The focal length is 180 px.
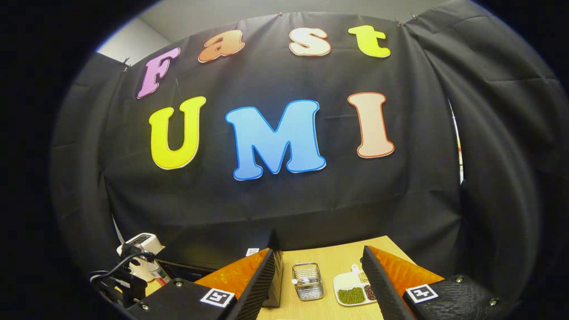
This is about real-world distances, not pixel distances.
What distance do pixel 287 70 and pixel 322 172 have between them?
0.46 meters

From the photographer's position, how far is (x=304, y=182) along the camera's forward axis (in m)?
0.59

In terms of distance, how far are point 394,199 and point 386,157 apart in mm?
189

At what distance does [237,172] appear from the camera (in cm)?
60.4

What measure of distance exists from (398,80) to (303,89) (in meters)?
0.41

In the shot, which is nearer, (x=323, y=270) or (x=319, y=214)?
(x=323, y=270)

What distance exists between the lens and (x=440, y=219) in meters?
0.50

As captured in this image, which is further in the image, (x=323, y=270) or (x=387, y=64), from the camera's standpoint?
(x=387, y=64)

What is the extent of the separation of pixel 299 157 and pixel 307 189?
12.5 cm

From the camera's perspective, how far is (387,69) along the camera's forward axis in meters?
0.58

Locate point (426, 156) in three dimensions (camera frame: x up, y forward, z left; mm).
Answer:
(33, 541, -549)

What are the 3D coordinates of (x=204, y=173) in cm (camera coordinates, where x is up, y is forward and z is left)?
(-4.9, 61.1, 29.4)

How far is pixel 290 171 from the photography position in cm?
59.5

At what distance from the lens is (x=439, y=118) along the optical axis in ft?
1.72

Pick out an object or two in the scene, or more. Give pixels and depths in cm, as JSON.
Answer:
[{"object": "small metal basket", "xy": [308, 281], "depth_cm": 36.9}]

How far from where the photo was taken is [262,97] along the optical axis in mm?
609

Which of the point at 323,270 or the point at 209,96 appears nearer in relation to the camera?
the point at 323,270

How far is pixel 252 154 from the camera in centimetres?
60.3
